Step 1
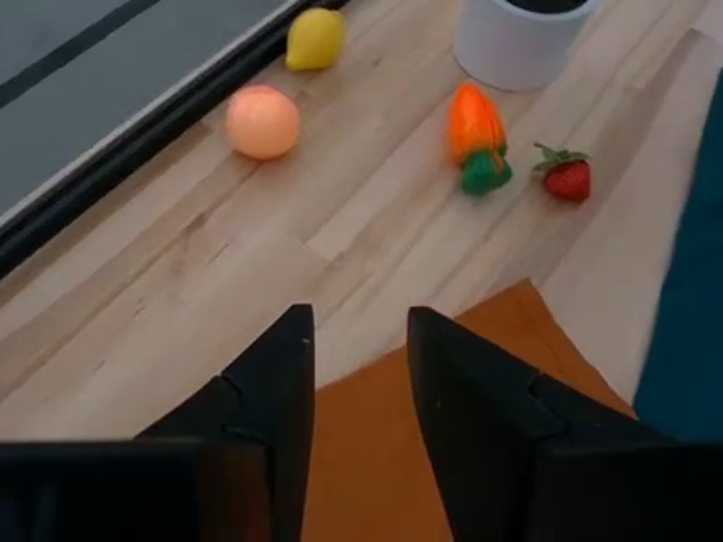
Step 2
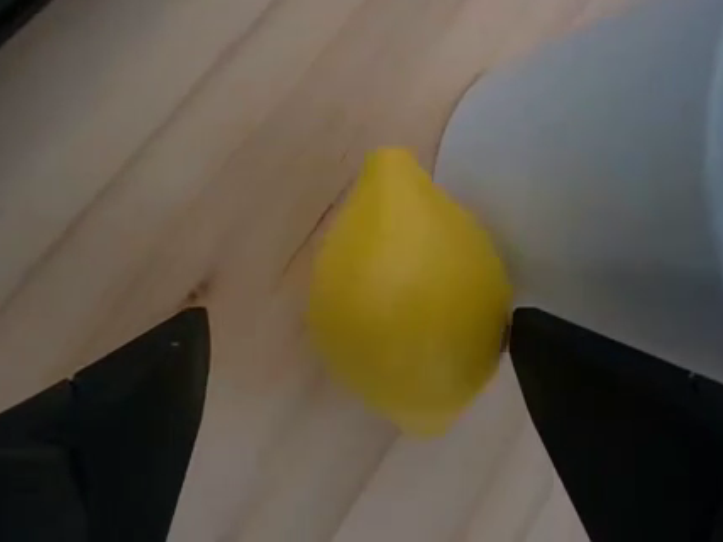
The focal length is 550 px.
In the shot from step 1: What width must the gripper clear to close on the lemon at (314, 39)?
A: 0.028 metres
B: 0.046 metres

B: 0.046 metres

